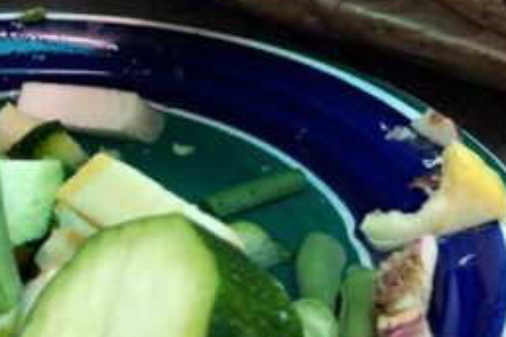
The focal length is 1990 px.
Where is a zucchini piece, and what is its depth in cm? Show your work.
Location: (166, 310)
Edges: (40, 296), (300, 326)
Apparent size = sqrt((300 - 40)^2 + (326 - 296)^2) = 262 px
Real size: about 5.0 cm
Depth = focal length * real size / apparent size = 1990 * 5.0 / 262 = 38.0 cm
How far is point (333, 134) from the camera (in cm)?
51.1
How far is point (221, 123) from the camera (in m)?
0.54
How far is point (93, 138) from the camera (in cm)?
52.8
